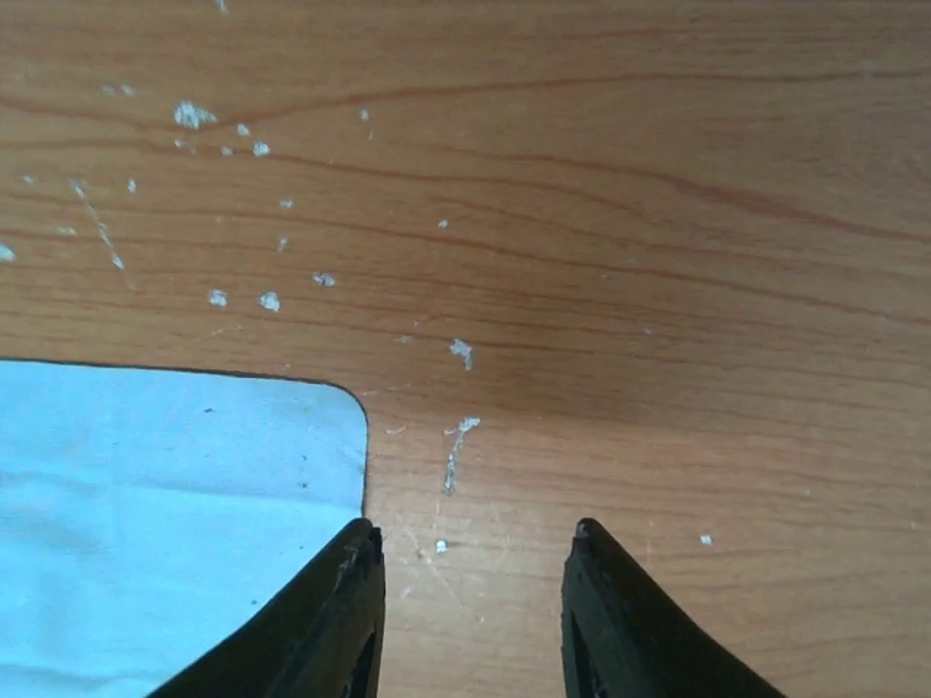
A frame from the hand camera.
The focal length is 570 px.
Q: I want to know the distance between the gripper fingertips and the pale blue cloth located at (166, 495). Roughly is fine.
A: 3 inches
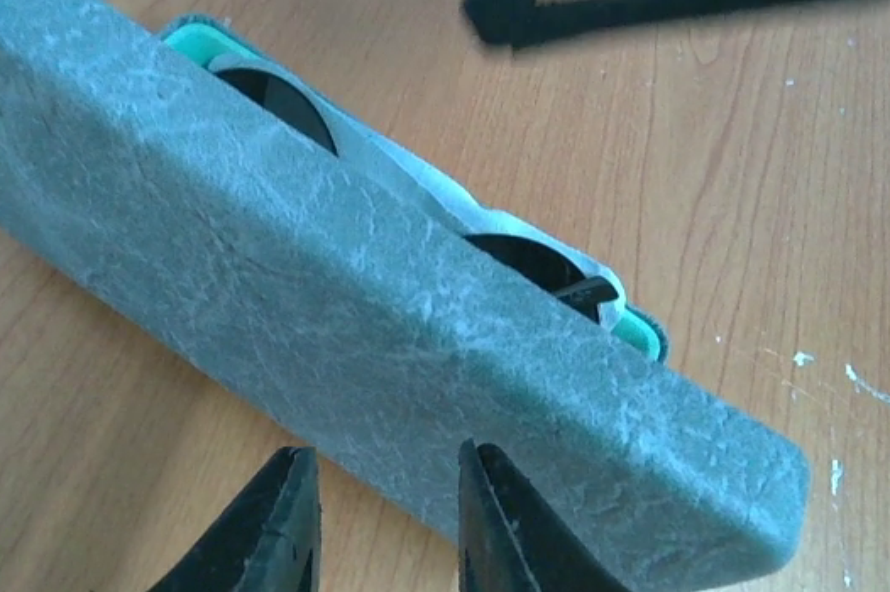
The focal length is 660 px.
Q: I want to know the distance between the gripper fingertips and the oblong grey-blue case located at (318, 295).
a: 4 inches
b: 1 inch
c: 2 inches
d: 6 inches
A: b: 1 inch
